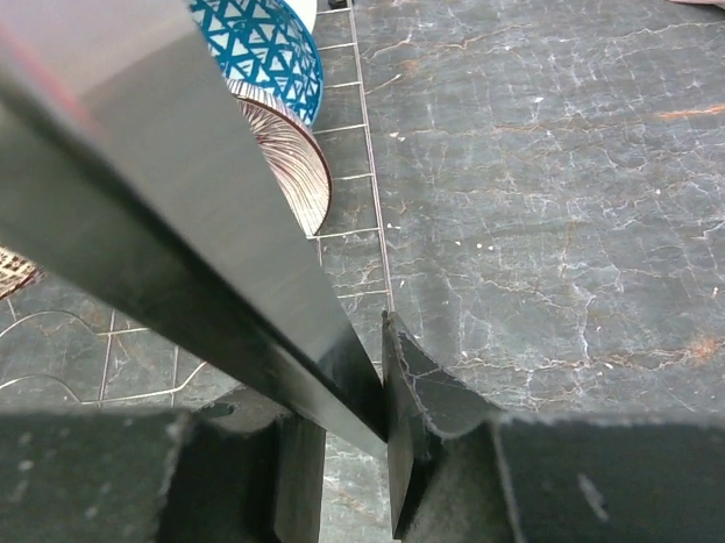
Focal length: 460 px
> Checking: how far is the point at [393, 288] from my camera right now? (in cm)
The camera is 28.9 centimetres from the point at [393, 288].
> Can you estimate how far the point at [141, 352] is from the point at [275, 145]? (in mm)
Looks like 162 millimetres.
